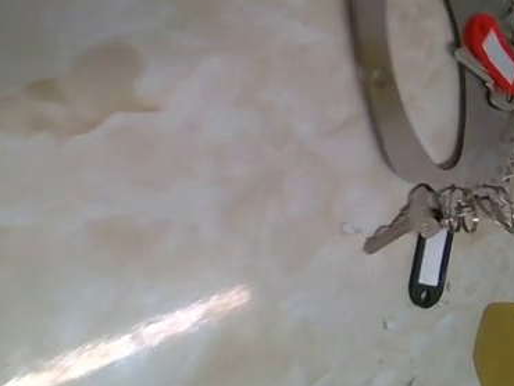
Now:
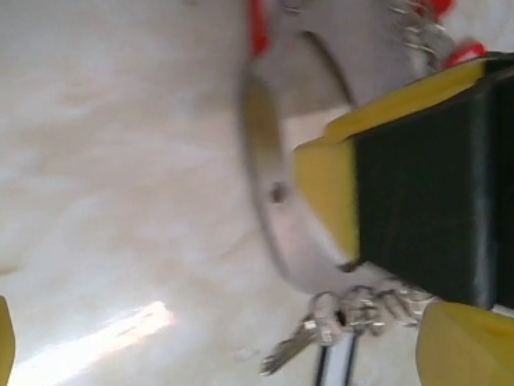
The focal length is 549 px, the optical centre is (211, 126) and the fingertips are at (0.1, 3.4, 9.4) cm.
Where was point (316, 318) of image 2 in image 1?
[414, 210]
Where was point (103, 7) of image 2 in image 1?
out of view
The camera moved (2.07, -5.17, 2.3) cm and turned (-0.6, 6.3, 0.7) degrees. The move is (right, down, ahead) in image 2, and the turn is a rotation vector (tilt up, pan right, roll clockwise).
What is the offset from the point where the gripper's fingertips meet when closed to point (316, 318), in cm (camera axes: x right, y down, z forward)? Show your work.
Same point in image 1: (414, 210)
Lens distortion: small
With the camera's turn undone = (414, 210) rotated by (0.6, -6.3, -0.7) degrees = (348, 199)
Disparity in y = 199 - 318 = -119 px
Pixels from centre = 199 - 126 = 73 px
Depth = (focal length * move down - pixels from centre * move ahead) / disparity = (549 * (-5.17) - 73 * 2.3) / (-119) = (-2838.33 - 167.9) / (-119) = -3006.23 / (-119) = 25.3 cm
Right of the camera = (x - centre x) * depth / focal length = (316 - 211) * 25.3 / 549 = 4.8 cm
Down from the camera = (y - centre y) * depth / focal length = (318 - 126) * 25.3 / 549 = 8.8 cm
Offset = (right, down, depth) - fingertips = (4.8, 8.8, 25.3) - (0.1, 3.4, 9.4) = (4.7, 5.4, 15.9) cm
Is that point where the fingertips would close? no
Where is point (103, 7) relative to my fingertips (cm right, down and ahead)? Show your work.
Same point in image 1: out of view, so can't triangulate
Estimated depth ≈ 18.1 cm
Right of the camera = (x - centre x) * depth / focal length = (103 - 211) * 18.1 / 549 = -3.6 cm
Down from the camera = (y - centre y) * depth / focal length = (7 - 126) * 18.1 / 549 = -3.9 cm
Offset = (right, down, depth) - fingertips = (-3.6, -3.9, 18.1) - (0.1, 3.4, 9.4) = (-3.7, -7.3, 8.7) cm
Is that point where the fingertips would close? no
